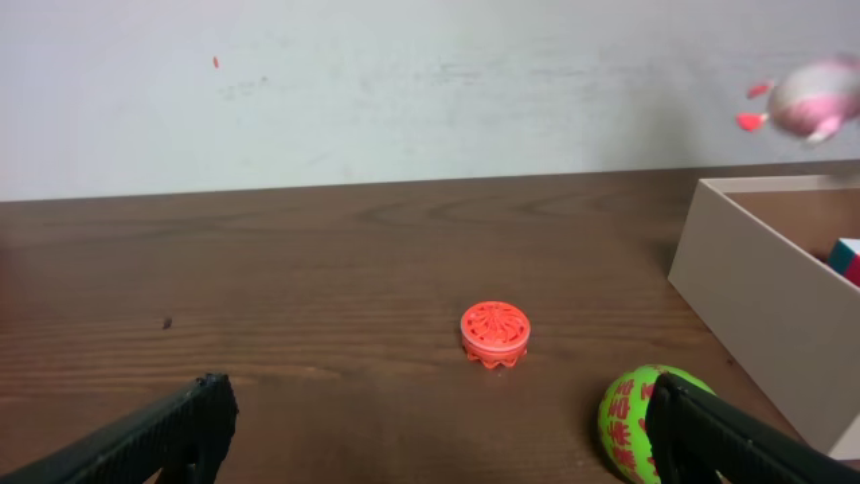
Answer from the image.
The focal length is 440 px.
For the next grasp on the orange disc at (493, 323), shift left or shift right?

Right, no doubt.

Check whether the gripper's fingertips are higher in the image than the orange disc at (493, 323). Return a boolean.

False.

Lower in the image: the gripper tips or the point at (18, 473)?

The point at (18, 473) is lower in the image.

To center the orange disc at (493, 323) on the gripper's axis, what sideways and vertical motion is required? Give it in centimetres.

You'd move 4.5cm right and 12.9cm down.

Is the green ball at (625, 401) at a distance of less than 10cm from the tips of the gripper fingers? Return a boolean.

False

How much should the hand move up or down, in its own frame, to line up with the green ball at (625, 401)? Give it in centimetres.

It's 10.6cm down.

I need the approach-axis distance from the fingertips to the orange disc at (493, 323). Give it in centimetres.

20.1cm.

